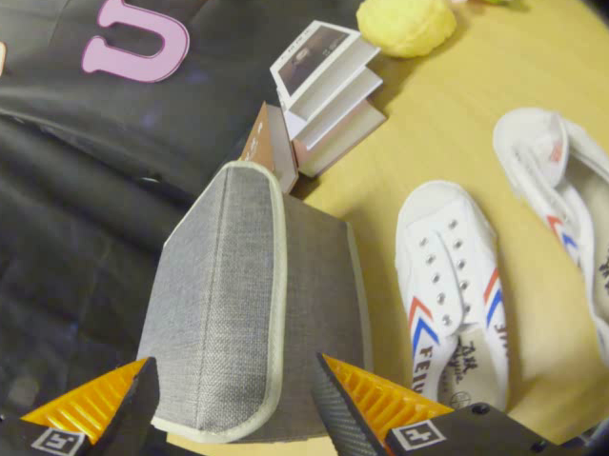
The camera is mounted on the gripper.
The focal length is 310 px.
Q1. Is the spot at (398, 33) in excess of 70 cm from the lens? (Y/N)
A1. N

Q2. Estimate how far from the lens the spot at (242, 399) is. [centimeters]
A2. It's roughly 16.1 cm from the lens.

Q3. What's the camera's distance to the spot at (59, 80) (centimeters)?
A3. Looks like 71.5 cm.

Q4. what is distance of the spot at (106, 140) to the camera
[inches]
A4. Looks like 36.5 in.

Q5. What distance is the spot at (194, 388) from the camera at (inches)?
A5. Close to 6.7 in.

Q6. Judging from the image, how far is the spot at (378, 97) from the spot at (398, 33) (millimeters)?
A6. Approximately 139 mm.

